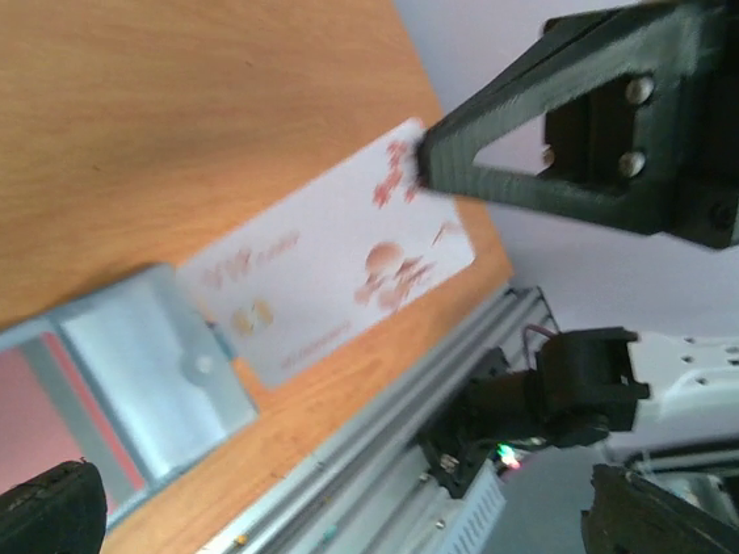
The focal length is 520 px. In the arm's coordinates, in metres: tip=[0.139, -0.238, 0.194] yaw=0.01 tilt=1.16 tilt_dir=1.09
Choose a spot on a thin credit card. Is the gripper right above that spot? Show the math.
Thin credit card: pixel (353, 246)
Spot straight below the gripper: (7, 536)
Offset right in the picture ≈ 0.026 m
Offset up in the picture ≈ 0.079 m
Picture right, in the arm's axes = (cos(yaw), sin(yaw)) = (cos(0.01), sin(0.01)) = (1.000, 0.010)
Picture up, in the arm's axes = (-sin(yaw), cos(yaw)) = (-0.010, 1.000)
Move = offset right × picture right + offset up × picture up = 0.026 × (1.000, 0.010) + 0.079 × (-0.010, 1.000) = (0.025, 0.079) m
New position = tip + move = (0.139, -0.238) + (0.025, 0.079) = (0.164, -0.159) m
Length of the move = √(0.025² + 0.079²) = 0.083 m
Lined up (within 0.02 m)? 0.083 ≥ 0.02, so no
